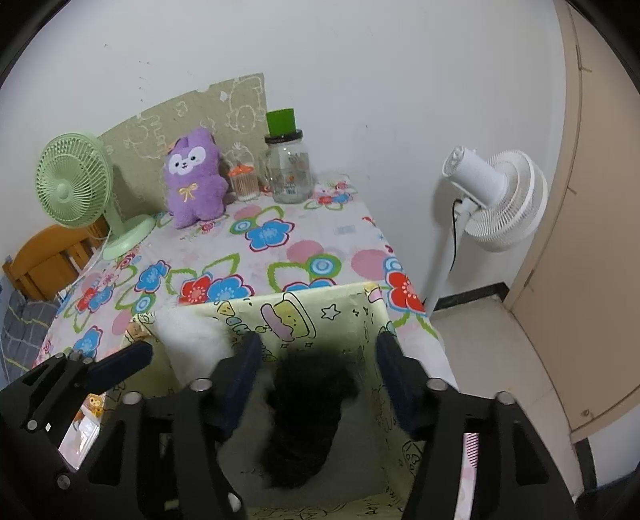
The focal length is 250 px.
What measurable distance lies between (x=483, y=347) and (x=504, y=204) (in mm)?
794

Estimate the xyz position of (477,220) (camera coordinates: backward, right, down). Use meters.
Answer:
(-0.525, 0.408, -0.137)

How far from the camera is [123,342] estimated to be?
141 mm

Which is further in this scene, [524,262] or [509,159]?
[524,262]

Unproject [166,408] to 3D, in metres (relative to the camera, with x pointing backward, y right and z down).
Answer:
(-0.063, -0.051, 0.045)

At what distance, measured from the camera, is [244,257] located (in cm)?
36.7

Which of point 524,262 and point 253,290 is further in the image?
point 524,262

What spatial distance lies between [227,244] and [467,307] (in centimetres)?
120.2

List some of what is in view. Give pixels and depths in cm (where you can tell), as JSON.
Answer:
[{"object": "wooden chair", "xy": [48, 259]}, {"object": "yellow cartoon-print fabric box", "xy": [320, 303], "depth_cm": 16.6}, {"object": "white floor fan", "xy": [491, 200], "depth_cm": 47.0}, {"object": "purple plush toy", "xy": [196, 179], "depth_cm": 43.5}]

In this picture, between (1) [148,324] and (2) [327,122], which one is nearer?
(1) [148,324]

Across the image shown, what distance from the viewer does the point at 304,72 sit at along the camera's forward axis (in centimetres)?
41.4

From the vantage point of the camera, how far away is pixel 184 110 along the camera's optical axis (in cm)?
42.1

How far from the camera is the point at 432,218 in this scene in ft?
2.380

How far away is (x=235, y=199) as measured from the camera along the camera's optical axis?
1.706ft

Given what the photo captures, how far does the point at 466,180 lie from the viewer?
0.464 meters

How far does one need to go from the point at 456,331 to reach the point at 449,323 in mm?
55

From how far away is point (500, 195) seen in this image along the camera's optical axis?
45.0 centimetres

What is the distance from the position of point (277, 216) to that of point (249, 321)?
1.035 ft
